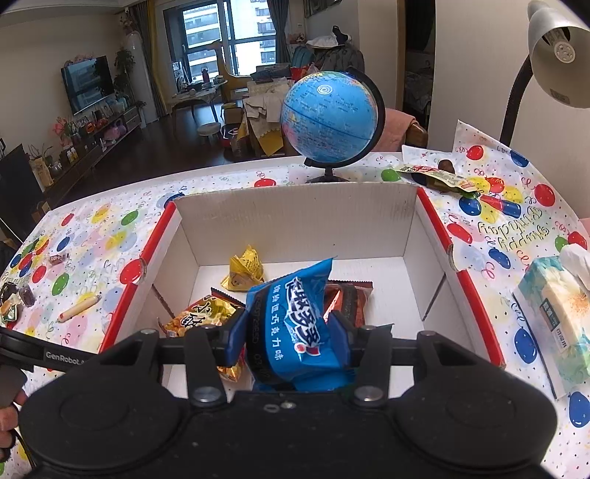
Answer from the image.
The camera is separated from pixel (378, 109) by 33.8 cm.
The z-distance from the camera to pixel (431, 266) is 24.3 cm.
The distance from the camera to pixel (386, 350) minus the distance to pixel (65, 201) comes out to -191.6 cm.
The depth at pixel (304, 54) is 280.0 cm.
